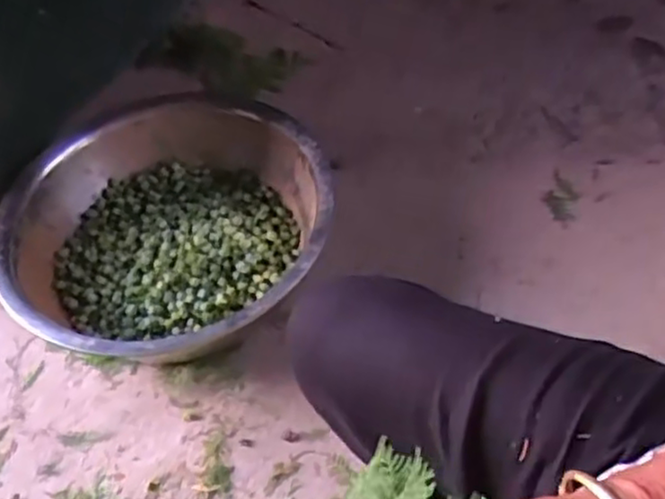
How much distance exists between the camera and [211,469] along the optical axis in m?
0.838

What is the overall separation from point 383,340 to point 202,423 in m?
0.484

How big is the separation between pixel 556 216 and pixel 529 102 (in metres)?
0.278

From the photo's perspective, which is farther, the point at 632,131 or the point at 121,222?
the point at 632,131

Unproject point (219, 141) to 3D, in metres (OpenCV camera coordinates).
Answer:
(-0.177, -0.169, 1.073)

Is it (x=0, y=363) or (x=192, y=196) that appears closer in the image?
(x=0, y=363)

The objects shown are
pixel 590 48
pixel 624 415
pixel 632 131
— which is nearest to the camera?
pixel 624 415

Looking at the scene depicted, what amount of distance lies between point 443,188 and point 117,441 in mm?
615

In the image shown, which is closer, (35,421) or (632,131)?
(35,421)

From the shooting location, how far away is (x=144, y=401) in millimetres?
914

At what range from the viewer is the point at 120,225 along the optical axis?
1.040m

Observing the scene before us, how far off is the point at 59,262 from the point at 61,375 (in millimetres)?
170

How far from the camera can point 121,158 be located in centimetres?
107.0

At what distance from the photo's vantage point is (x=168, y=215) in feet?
3.404

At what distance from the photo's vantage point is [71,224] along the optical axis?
104.4cm

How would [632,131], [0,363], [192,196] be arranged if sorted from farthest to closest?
[632,131] → [192,196] → [0,363]

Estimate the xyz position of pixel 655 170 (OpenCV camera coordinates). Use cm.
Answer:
(51.6, -12.7, 111.4)

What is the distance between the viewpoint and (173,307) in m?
0.944

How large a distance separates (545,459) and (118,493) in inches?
23.42

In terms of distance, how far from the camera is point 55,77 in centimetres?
106.9

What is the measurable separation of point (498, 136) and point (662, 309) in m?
0.405

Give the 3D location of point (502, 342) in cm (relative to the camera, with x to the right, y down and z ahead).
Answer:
(11.2, 6.1, 45.9)

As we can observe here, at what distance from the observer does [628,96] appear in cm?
124.4
